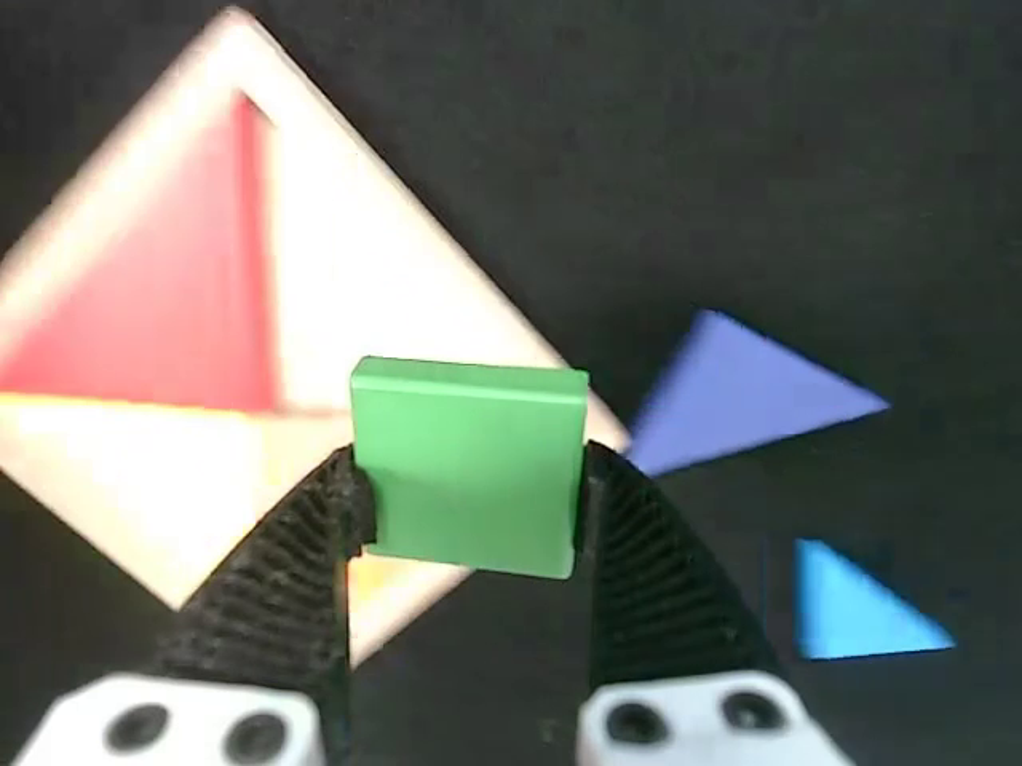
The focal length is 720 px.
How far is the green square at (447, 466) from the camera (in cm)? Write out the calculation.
Physical size: about 3.7 cm
Endpoints: (356, 461), (579, 474)
Apparent size = sqrt((579 - 356)^2 + (474 - 461)^2) = 223 px
Depth = focal length * physical size / apparent size = 720 * 3.7 / 223 = 11.9 cm
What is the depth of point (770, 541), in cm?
20.1
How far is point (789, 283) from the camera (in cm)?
17.6
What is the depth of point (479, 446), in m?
0.118
